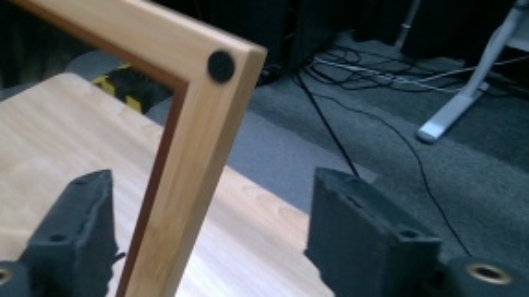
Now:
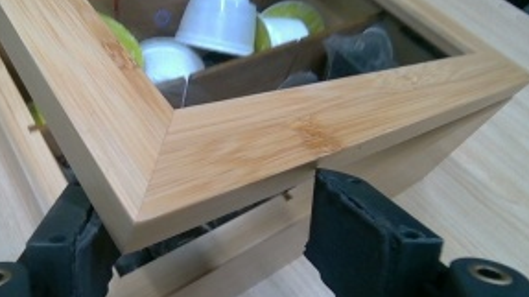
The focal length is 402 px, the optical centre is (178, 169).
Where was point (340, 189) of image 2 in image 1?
on the gripper
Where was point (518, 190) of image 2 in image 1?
out of view
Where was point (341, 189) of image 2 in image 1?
on the gripper
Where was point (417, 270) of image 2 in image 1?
on the gripper
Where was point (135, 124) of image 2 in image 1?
out of view
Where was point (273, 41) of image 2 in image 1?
out of view
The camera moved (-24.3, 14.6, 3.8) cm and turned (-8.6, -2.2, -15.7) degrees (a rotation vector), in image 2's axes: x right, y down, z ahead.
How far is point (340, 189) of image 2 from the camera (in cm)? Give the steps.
Same point in image 1: it moves with the camera, so can't triangulate
Estimated depth ≈ 8.5 cm
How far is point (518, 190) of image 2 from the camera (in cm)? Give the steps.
Same point in image 1: out of view, so can't triangulate
Estimated depth ≈ 26.6 cm
